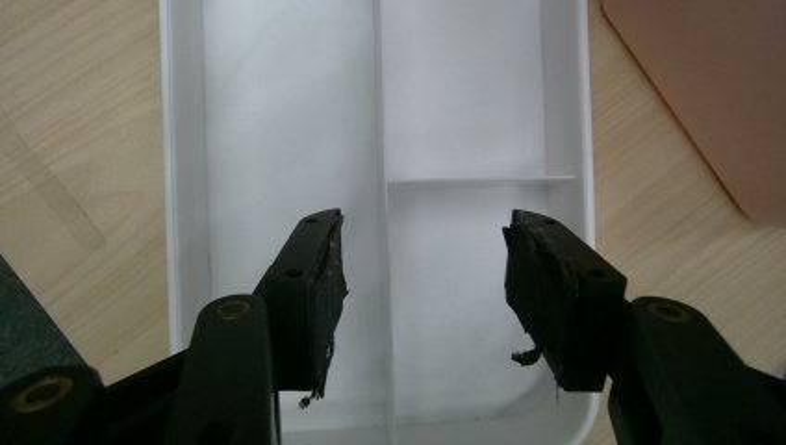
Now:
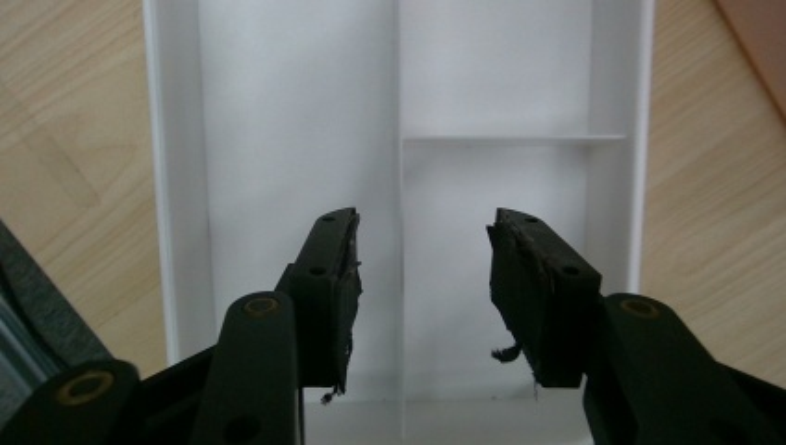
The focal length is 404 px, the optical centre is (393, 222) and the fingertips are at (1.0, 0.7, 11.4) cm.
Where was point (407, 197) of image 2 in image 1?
[391, 229]
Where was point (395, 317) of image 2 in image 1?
[384, 343]
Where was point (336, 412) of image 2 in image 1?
[326, 436]
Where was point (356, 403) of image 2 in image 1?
[348, 428]
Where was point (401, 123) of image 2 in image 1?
[385, 163]
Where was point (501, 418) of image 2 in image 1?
[486, 436]
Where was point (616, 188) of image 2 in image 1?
[572, 221]
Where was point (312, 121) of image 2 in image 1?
[304, 161]
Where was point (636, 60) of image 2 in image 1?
[579, 114]
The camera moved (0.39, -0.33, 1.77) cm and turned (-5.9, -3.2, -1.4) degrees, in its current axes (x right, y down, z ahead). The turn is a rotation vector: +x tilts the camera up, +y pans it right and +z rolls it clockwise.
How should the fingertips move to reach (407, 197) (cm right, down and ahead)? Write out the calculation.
Same point in image 1: (391, 229)
Lens distortion: small
With the camera's turn undone = (391, 229) rotated by (5.9, 3.2, 1.4) degrees = (414, 188)
Shift in y = 188 - 197 = -9 px, too small to triangulate
Depth by eye ≈ 15.8 cm
Right of the camera = (x - centre x) · depth / focal length = (407 - 393) · 15.8 / 404 = 0.5 cm
Down from the camera = (y - centre y) · depth / focal length = (197 - 222) · 15.8 / 404 = -1.0 cm
From the fingertips = (right, down, depth) - fingertips = (0.5, -1.0, 15.8) - (1.0, 0.7, 11.4) = (-0.5, -1.7, 4.4) cm
Would the fingertips close on that exact spot? no
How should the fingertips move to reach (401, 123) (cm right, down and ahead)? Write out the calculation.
Same point in image 1: (385, 163)
Lens distortion: small
With the camera's turn undone = (385, 163) rotated by (5.9, 3.2, 1.4) degrees = (410, 120)
Shift in x = 410 - 401 = 9 px, too small to triangulate
Depth by eye ≈ 14.5 cm
Right of the camera = (x - centre x) · depth / focal length = (401 - 393) · 14.5 / 404 = 0.3 cm
Down from the camera = (y - centre y) · depth / focal length = (123 - 222) · 14.5 / 404 = -3.6 cm
From the fingertips = (right, down, depth) - fingertips = (0.3, -3.6, 14.5) - (1.0, 0.7, 11.4) = (-0.7, -4.3, 3.1) cm
Would the fingertips close on that exact spot? no
